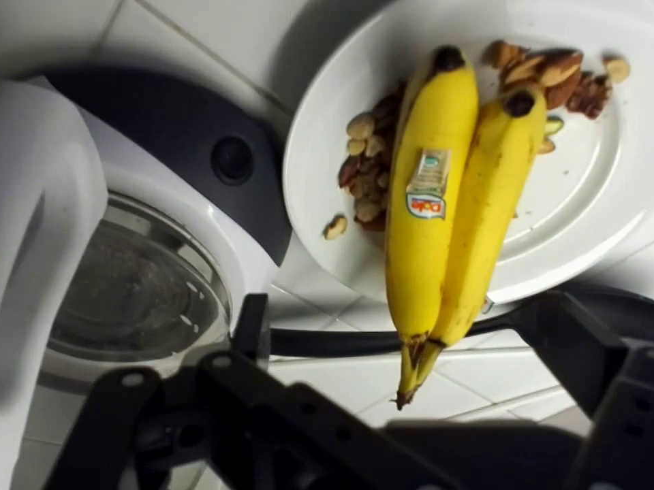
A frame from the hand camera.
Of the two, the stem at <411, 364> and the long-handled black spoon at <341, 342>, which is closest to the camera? stem
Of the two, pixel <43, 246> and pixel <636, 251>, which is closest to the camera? pixel <43, 246>
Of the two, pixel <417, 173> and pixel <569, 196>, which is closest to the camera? pixel <417, 173>
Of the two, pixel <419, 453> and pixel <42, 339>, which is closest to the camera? pixel <419, 453>
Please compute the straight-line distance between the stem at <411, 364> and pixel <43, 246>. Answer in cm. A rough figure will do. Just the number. 18
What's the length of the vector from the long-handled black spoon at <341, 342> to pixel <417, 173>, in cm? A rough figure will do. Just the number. 17
